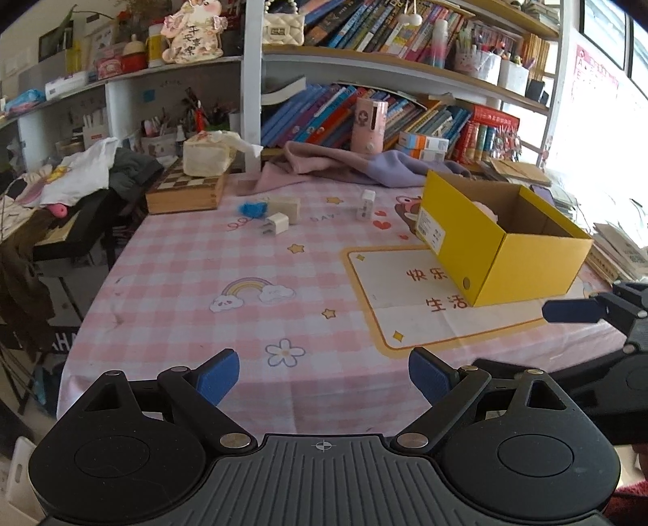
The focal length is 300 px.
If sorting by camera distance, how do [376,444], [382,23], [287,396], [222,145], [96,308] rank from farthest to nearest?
1. [382,23]
2. [222,145]
3. [96,308]
4. [287,396]
5. [376,444]

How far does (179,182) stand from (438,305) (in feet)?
1.72

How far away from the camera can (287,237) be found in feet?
1.59

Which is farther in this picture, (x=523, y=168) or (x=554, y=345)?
(x=523, y=168)

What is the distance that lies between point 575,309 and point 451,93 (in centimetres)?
93.4

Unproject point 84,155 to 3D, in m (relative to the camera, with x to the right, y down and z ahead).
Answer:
(-0.586, -0.301, 0.512)

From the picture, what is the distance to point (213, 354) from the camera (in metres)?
0.29

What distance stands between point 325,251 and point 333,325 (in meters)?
0.15

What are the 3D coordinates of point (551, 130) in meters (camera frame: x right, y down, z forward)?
(0.770, -0.509, 0.725)

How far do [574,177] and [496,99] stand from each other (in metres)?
0.66

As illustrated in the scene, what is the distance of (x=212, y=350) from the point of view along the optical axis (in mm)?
298

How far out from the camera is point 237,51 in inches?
22.50

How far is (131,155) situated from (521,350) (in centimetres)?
87.6

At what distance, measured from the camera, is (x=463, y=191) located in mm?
501

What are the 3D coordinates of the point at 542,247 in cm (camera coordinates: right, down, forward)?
(29.5, -4.3, 33.3)

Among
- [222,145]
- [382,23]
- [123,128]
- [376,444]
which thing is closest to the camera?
[376,444]

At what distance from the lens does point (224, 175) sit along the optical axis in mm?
621

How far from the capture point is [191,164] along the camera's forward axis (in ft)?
1.74

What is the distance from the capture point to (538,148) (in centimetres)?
79.8

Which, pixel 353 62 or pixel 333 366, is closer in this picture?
pixel 333 366

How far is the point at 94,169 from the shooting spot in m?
0.50

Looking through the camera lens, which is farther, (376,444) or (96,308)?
(96,308)

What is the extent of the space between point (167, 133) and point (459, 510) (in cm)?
99.7
